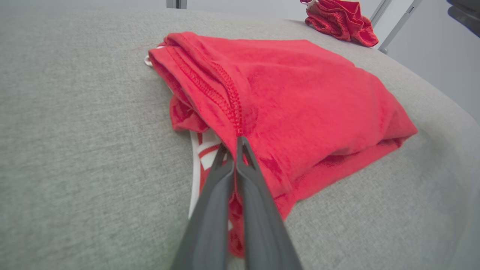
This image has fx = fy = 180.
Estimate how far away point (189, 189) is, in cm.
10.9
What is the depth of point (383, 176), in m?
0.160
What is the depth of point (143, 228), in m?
0.091
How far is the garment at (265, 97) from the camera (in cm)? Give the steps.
Physical size ≈ 14.5 cm
Edge pixels: (229, 39), (322, 188)
Size in pixels = √((322 - 229)² + (188 - 39)²) = 176 px
Depth = focal length · physical size / size in pixels = 180 · 14.5 / 176 = 14.8 cm
